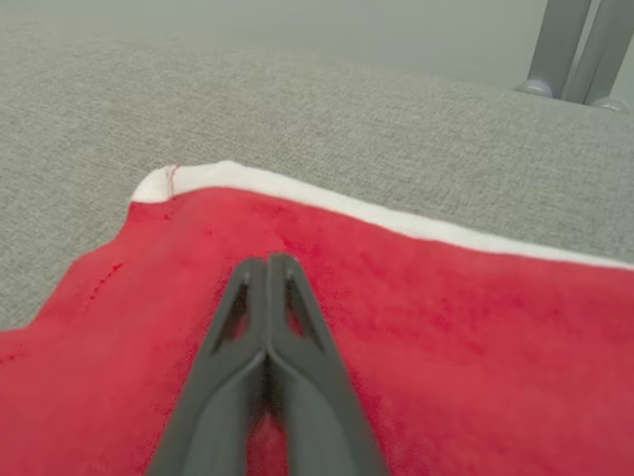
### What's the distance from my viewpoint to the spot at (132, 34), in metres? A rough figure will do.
0.35 m, roughly.

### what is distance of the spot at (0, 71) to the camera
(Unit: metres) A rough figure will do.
I'd say 0.30 m.

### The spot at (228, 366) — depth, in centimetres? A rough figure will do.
The spot at (228, 366) sits about 8 cm away.

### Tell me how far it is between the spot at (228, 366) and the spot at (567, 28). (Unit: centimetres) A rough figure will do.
approx 55 cm

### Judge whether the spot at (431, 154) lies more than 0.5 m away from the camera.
no

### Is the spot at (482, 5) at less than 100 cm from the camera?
yes

